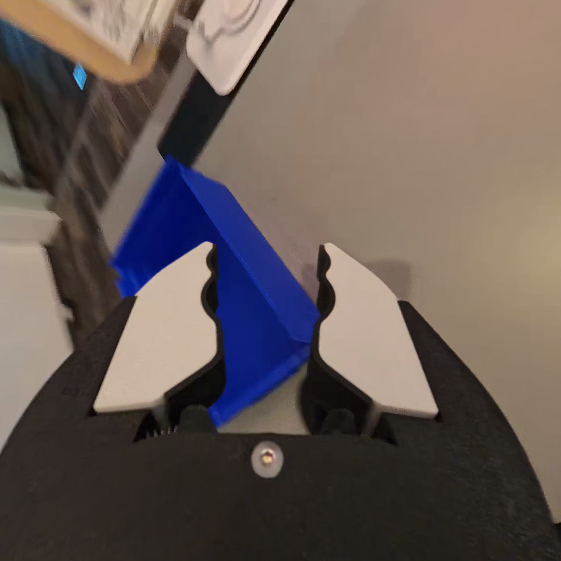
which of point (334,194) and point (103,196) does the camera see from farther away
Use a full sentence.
Of point (334,194) and point (103,196), the more remote from the camera is point (103,196).

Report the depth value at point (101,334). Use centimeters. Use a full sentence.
Relative to the camera, point (101,334) sits at a depth of 7.7 centimeters.

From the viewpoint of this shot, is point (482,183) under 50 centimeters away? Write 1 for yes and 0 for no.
1

